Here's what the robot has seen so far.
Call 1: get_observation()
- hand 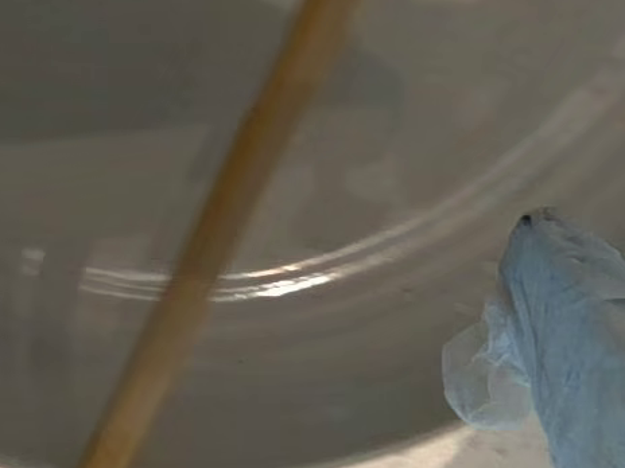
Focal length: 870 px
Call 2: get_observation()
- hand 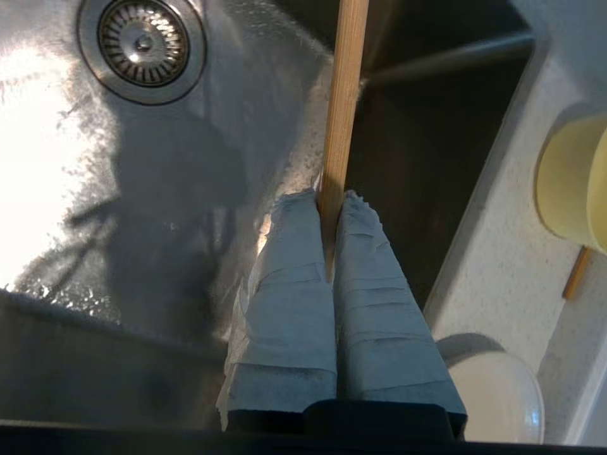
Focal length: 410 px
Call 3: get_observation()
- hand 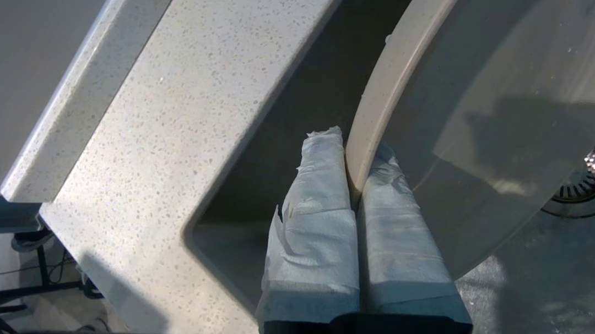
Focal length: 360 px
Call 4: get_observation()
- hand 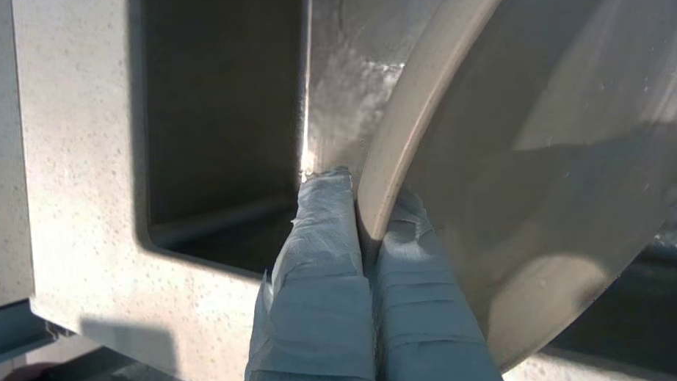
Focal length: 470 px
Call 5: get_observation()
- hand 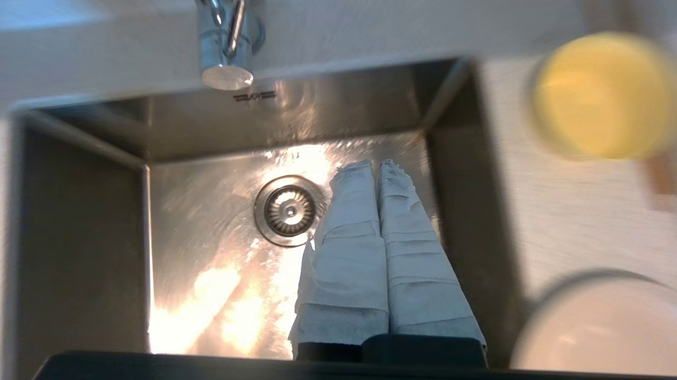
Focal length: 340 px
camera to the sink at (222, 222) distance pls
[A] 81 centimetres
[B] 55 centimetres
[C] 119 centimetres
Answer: [B]
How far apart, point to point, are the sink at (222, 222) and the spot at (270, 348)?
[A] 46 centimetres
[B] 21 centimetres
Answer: [B]
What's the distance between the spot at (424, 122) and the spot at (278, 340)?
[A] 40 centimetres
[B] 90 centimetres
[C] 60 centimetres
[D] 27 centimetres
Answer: [A]
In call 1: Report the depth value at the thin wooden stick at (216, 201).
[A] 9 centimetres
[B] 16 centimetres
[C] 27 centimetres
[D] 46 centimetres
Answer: [B]
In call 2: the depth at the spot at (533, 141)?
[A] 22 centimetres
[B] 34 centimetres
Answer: [B]
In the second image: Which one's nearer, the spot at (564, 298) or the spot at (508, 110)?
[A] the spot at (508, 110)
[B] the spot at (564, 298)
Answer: [A]
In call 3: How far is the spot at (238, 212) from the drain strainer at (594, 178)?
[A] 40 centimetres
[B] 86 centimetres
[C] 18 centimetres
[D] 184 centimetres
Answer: [A]
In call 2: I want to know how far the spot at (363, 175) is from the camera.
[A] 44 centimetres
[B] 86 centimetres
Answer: [A]
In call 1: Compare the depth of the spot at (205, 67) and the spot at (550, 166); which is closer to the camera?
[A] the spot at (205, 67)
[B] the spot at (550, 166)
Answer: [A]
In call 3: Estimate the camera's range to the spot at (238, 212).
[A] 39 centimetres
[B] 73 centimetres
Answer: [A]
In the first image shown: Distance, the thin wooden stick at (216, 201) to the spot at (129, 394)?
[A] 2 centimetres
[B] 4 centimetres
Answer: [B]
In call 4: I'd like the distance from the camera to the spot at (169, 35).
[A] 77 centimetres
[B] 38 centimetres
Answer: [B]
